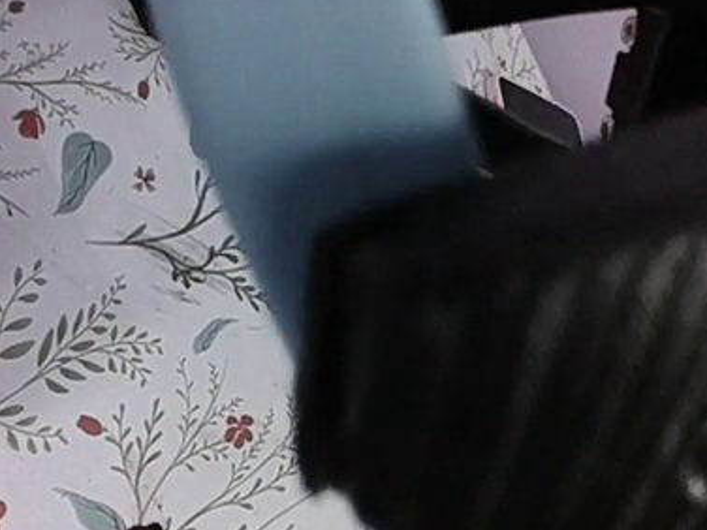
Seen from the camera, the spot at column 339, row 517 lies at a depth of 267 mm.
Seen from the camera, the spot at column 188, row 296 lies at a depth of 238 mm.
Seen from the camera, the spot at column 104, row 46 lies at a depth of 228 mm.
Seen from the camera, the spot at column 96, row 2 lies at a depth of 228 mm.
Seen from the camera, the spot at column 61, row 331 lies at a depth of 197 mm.
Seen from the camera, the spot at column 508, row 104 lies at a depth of 453 mm.
